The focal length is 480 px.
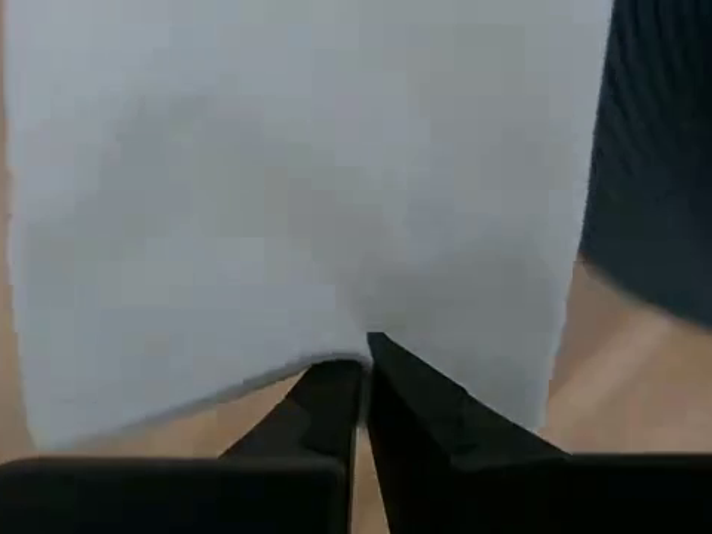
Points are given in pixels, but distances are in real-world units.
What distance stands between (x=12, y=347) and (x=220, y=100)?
107 millimetres

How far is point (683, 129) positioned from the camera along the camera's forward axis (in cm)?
14.2

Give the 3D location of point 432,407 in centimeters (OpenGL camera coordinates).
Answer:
(1.1, -2.0, -7.0)

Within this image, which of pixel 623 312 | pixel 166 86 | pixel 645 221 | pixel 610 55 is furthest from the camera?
pixel 623 312

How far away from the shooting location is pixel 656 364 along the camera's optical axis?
0.645ft

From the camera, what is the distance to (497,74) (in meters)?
0.123

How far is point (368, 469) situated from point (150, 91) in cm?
16.6

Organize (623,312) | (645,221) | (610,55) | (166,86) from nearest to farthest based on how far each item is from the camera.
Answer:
(166,86), (610,55), (645,221), (623,312)

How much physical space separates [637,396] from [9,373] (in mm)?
238

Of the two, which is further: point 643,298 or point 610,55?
point 643,298

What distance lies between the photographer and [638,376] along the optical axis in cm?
19.9

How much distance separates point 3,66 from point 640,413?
0.831 ft

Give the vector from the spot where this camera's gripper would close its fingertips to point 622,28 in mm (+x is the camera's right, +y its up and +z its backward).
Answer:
(65, 80, -16)

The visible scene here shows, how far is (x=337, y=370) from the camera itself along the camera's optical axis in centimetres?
8.3

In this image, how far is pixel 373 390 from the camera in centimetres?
8.7

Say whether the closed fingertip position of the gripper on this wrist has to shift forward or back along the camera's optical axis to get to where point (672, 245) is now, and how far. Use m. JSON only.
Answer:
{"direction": "forward", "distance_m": 0.055}

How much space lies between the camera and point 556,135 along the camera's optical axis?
13.2 cm

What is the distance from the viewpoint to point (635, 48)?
128 millimetres

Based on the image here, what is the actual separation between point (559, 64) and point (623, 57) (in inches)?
0.73

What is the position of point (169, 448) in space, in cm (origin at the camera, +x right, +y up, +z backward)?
(-7.1, -6.9, -17.6)

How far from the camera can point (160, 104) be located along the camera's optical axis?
0.107 meters

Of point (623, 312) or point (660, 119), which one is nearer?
point (660, 119)

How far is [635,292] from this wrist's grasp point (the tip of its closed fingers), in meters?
0.116

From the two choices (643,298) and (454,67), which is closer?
(454,67)

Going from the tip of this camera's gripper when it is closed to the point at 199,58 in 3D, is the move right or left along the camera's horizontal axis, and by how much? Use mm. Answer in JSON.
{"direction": "left", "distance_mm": 36}

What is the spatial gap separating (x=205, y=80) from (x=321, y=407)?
0.257 feet

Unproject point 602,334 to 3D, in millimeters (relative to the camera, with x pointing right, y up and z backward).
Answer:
(90, -25, -184)
